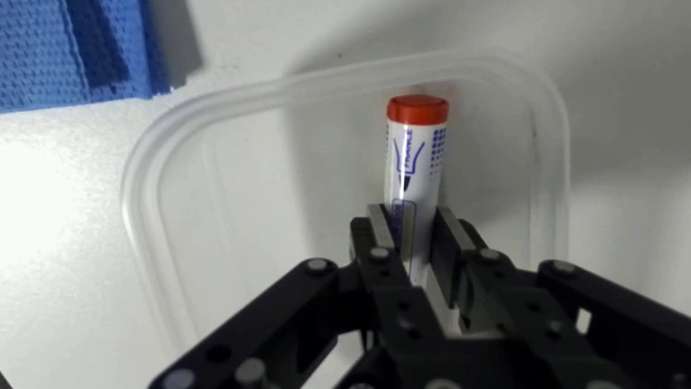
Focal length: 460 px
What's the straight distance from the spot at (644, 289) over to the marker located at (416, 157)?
130 millimeters
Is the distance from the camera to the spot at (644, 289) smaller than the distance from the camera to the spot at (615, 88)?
no
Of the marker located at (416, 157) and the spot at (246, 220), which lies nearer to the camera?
the marker located at (416, 157)
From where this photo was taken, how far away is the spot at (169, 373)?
86 millimeters
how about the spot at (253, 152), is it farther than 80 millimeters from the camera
yes
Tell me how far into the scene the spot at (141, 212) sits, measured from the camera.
202 millimeters
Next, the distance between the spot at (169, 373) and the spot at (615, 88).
170 millimeters
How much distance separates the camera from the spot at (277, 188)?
193 millimeters
